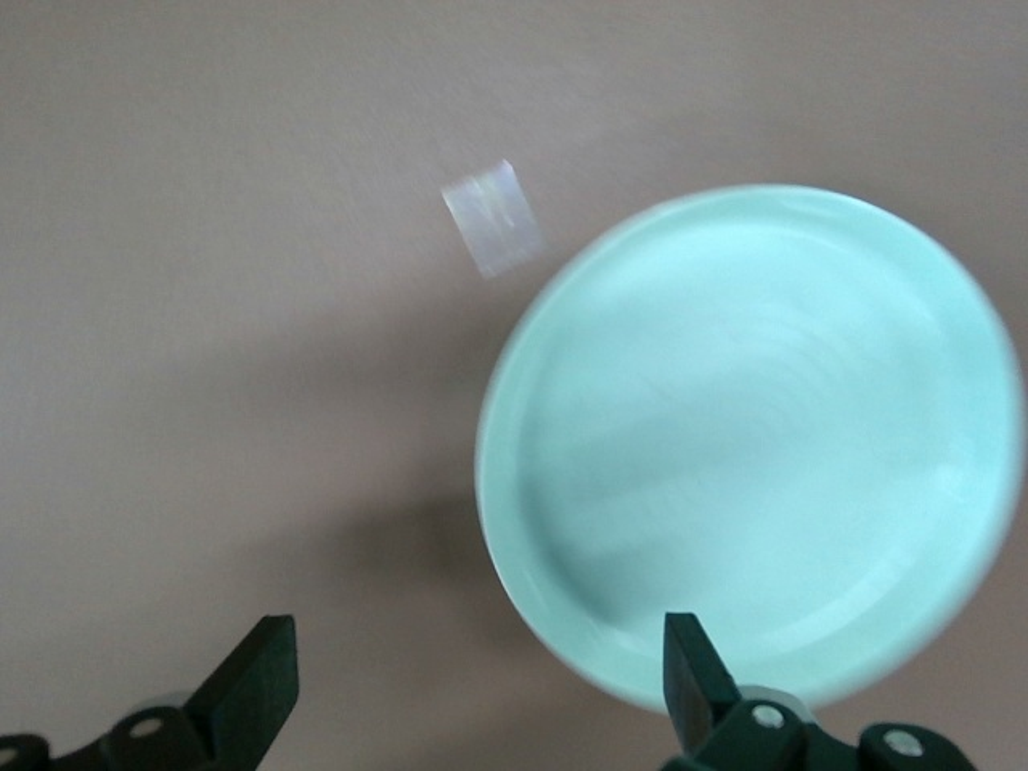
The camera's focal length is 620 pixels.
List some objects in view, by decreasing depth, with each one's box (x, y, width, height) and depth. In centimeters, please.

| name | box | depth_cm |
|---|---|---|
| light turquoise plate | [477, 186, 545, 522] | 22.1 |
| clear plastic tape piece | [442, 161, 103, 117] | 20.1 |

